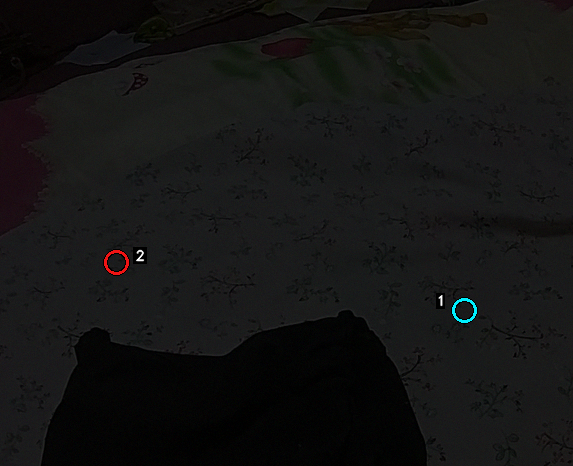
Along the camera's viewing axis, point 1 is 499 mm out.
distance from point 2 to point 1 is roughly 367 mm
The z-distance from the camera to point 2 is 610 mm.
